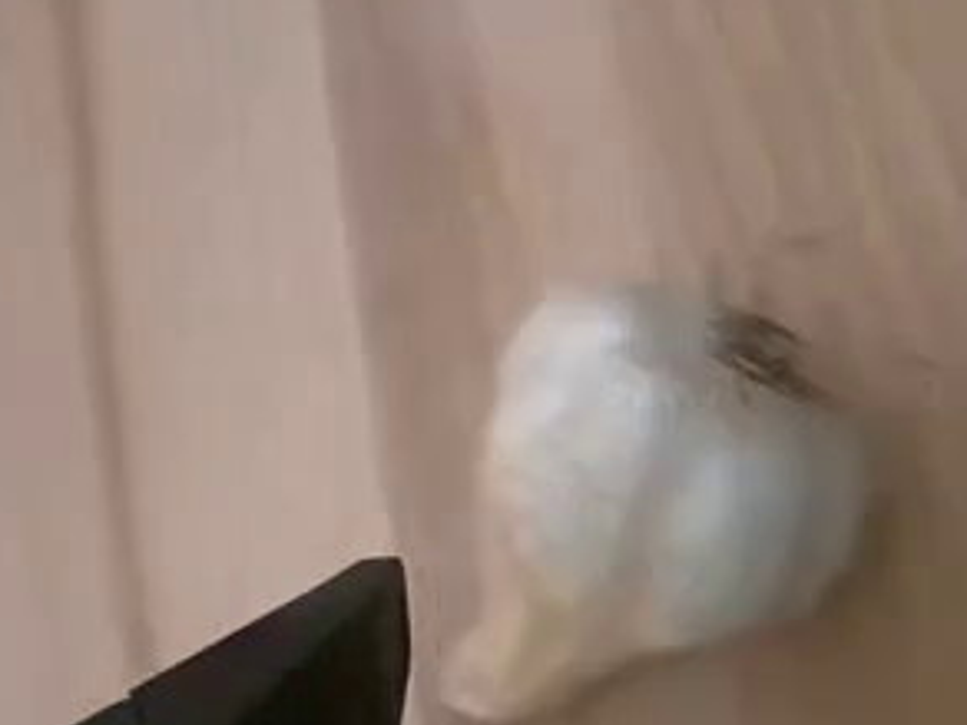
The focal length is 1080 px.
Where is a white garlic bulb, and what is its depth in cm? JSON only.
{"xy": [650, 501], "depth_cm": 11.4}
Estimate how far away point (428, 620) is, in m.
0.160
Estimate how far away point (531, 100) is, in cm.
16.6
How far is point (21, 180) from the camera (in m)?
0.178
